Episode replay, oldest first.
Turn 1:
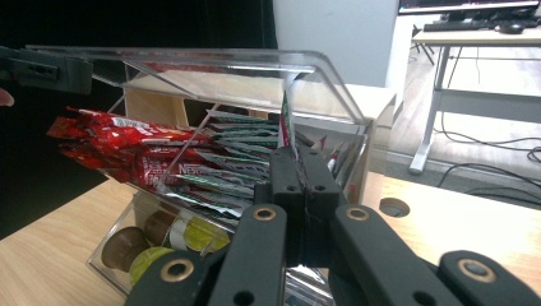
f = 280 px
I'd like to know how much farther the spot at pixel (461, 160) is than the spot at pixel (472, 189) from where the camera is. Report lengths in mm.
Approx. 231 mm
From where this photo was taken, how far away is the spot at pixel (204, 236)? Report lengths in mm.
Approx. 297 mm
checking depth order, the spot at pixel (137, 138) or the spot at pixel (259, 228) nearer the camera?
The spot at pixel (259, 228)
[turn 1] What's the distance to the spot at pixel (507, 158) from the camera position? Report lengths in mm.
Approx. 1635 mm
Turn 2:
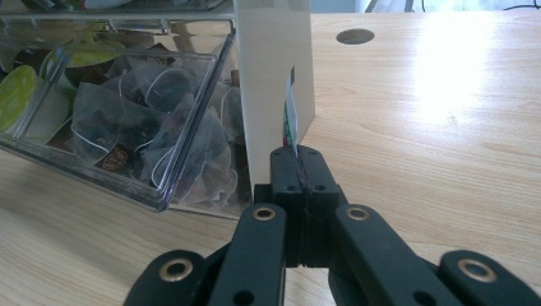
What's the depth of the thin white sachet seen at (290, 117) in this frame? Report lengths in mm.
Approx. 124 mm
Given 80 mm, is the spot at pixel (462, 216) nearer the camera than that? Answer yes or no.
No
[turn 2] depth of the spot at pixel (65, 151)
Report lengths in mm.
Approx. 171 mm
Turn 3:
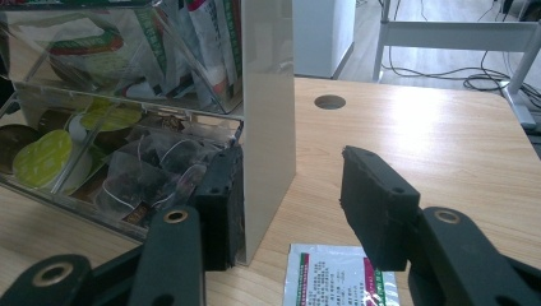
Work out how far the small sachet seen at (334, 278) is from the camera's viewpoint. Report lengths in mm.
Approx. 218 mm
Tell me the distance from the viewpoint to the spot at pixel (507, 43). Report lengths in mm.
Approx. 1481 mm
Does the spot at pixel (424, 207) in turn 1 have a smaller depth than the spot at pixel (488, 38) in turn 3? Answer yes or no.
Yes
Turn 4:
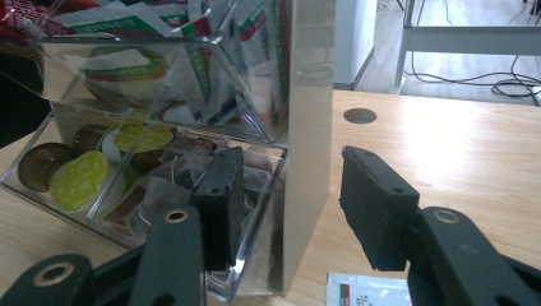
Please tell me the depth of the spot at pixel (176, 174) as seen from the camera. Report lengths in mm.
Approx. 238 mm
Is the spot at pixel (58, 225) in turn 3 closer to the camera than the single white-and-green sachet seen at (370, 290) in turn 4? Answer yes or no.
No
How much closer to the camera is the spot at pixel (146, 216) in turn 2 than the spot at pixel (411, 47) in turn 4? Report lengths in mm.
1410 mm
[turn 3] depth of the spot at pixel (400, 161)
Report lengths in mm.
Approx. 321 mm
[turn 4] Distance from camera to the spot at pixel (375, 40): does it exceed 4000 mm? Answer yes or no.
No
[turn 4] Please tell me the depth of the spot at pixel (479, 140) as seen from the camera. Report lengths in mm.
Approx. 351 mm
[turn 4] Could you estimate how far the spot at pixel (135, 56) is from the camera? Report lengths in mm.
Approx. 133 mm
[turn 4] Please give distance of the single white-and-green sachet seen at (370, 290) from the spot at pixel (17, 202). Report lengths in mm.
Approx. 431 mm
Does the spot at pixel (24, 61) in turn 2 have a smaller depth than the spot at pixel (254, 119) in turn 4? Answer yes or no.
No
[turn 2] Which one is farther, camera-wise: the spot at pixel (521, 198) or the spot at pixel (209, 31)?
The spot at pixel (521, 198)
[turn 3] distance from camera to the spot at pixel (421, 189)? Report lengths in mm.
Approx. 285 mm
